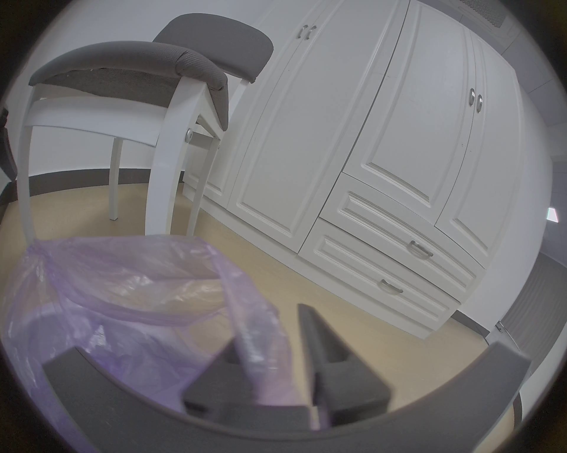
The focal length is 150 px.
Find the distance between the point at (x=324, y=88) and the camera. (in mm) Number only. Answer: 450
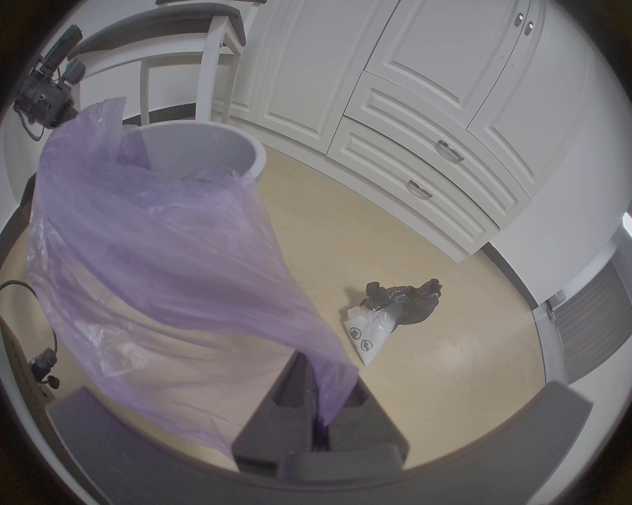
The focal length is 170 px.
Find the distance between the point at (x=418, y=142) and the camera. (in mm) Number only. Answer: 477
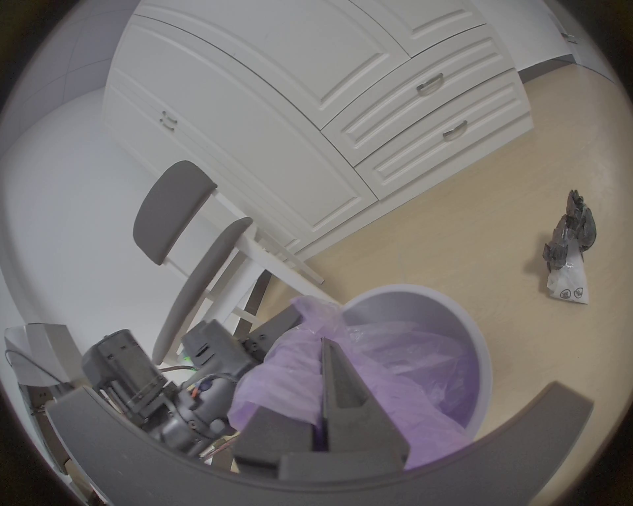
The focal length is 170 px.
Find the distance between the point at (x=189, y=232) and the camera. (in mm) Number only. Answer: 857
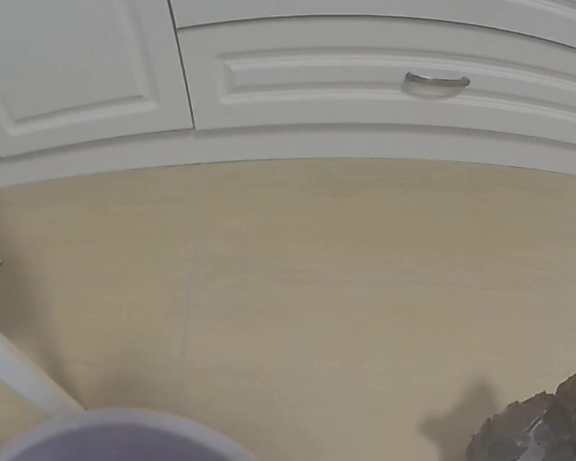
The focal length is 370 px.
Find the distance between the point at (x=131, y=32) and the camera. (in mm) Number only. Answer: 513
